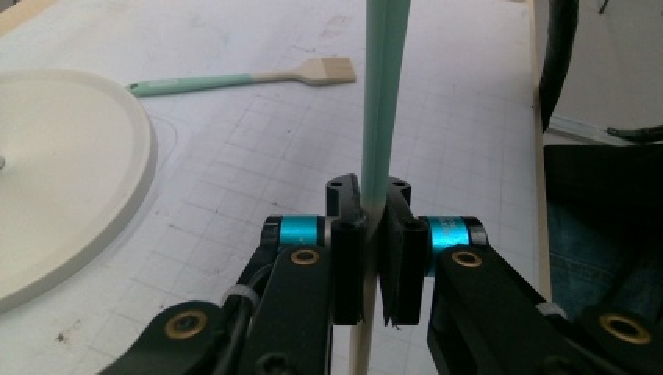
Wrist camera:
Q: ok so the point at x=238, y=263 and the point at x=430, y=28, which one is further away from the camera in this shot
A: The point at x=430, y=28
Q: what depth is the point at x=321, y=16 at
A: 37.3 centimetres
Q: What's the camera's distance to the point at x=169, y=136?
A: 26.7 centimetres
